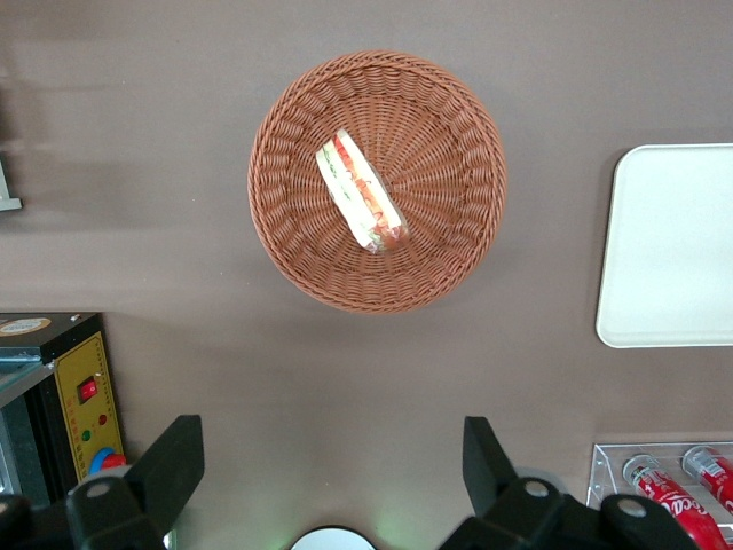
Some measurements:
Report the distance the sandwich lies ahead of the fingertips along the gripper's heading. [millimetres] 319 mm
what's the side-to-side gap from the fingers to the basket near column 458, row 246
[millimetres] 124 mm right
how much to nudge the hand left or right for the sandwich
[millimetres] 7 mm right
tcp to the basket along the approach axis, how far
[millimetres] 392 mm
